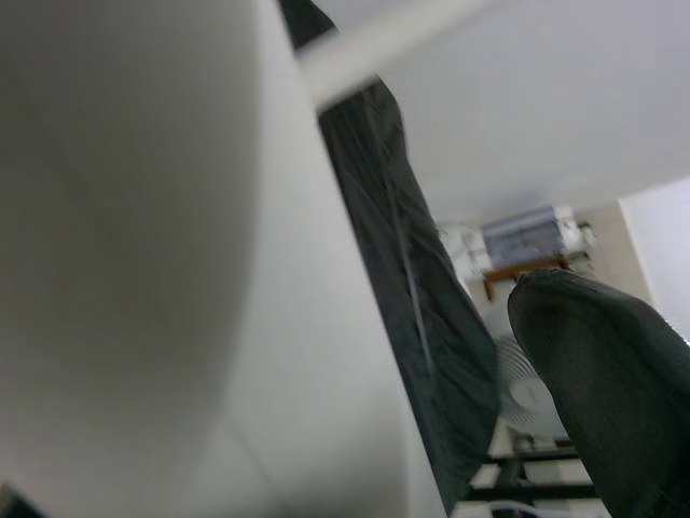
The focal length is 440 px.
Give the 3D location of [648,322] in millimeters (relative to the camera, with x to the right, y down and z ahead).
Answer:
(46, 10, 67)

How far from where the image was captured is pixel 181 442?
0.286 feet

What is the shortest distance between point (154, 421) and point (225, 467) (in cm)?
1.7

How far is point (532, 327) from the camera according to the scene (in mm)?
89

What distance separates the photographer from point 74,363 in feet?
0.29

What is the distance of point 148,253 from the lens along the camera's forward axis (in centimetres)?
9.4

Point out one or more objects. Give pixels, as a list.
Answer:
- leg [390,243]

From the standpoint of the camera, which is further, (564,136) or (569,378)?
(564,136)

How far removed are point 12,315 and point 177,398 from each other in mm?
39

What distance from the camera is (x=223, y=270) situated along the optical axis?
0.10 metres

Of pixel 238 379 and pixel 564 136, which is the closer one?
pixel 238 379

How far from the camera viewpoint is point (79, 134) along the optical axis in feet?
0.31

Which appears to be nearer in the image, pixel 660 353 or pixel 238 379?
pixel 660 353

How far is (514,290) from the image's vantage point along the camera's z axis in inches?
3.81

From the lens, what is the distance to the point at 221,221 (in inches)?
4.23

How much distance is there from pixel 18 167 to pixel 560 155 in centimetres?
96.9

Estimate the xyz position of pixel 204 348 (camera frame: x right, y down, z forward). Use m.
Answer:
(-0.031, 0.019, 0.093)

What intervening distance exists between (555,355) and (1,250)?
11.4cm
